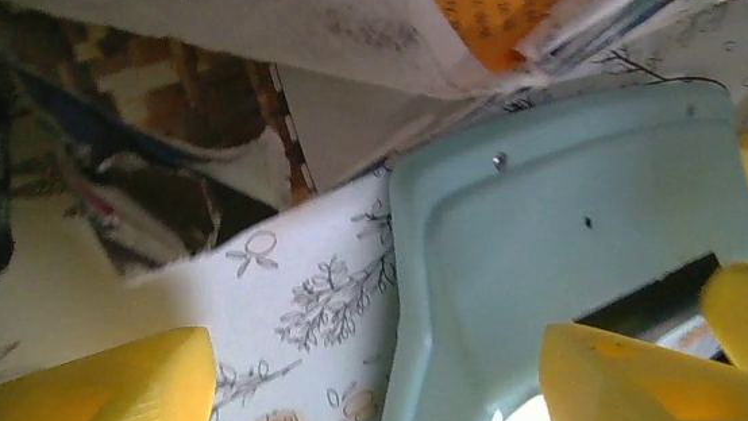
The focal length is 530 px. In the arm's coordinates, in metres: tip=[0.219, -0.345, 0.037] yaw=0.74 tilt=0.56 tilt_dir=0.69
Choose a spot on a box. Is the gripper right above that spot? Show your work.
Box: pixel (566, 223)
Spot straight below the gripper: (320, 278)
Gap right in the image ≈ 0.051 m
Gap up in the image ≈ 0.006 m
Image right, in the arm's axes = (cos(yaw), sin(yaw)) = (cos(0.74), sin(0.74)) = (0.738, 0.674)
Image up, in the arm's axes = (-sin(yaw), cos(yaw)) = (-0.674, 0.738)
Move = gap right · image right + gap up · image up = 0.051 · (0.738, 0.674) + 0.006 · (-0.674, 0.738) = (0.034, 0.039) m
Goal = tip + move = (0.219, -0.345) + (0.034, 0.039) = (0.253, -0.306) m
Distance to move = √(0.034² + 0.039²) = 0.052 m
Lined up (within 0.02 m)? 0.052 ≥ 0.02, so no
